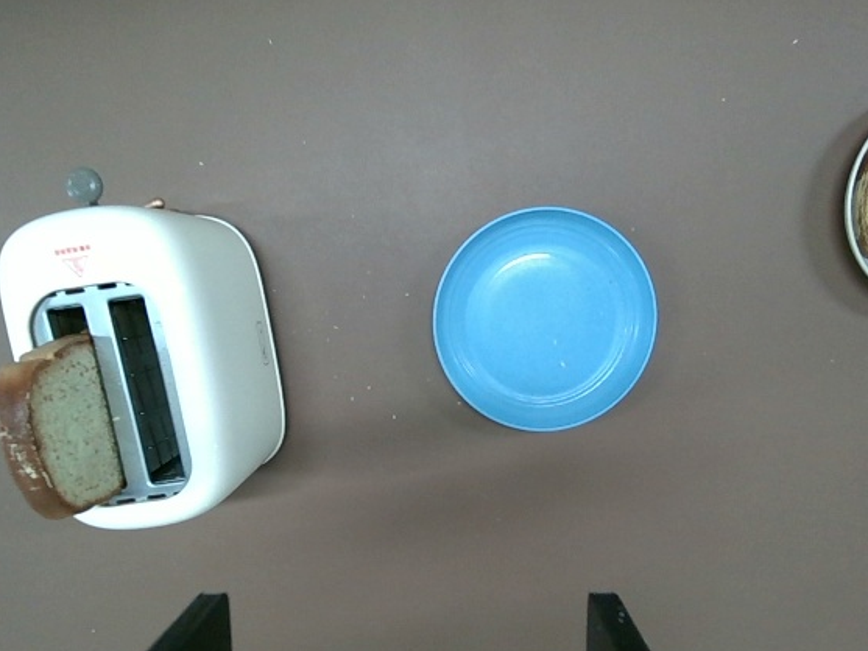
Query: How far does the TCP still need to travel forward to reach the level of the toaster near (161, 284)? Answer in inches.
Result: 9.4 inches.
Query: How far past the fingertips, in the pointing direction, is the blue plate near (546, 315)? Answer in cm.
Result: 39.6 centimetres.
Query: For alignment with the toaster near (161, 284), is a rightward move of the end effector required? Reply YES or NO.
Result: NO.
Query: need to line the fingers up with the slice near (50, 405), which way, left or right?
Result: Left.
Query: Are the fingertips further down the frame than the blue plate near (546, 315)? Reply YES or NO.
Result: YES.
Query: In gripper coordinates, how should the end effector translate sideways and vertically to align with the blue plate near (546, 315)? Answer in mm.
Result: 98 millimetres to the right; 84 millimetres up.
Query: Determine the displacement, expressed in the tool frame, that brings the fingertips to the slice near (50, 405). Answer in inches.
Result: 8.8 inches to the left; 1.1 inches up; 7.5 inches forward.
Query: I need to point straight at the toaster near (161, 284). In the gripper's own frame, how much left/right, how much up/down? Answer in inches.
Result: 7.0 inches to the left; 4.0 inches up.
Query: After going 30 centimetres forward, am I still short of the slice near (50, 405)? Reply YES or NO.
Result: NO.
